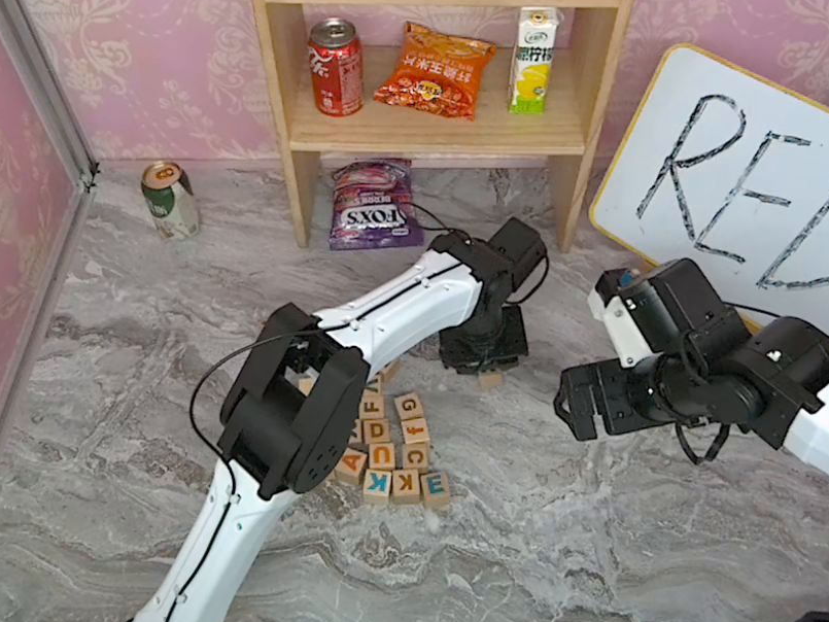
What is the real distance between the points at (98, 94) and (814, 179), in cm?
99.2
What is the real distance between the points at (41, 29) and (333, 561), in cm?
81.2
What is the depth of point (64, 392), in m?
0.98
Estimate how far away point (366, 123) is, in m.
0.99
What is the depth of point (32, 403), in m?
0.97
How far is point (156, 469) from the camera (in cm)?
91.6
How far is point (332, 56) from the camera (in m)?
0.91
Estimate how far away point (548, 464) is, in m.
0.92
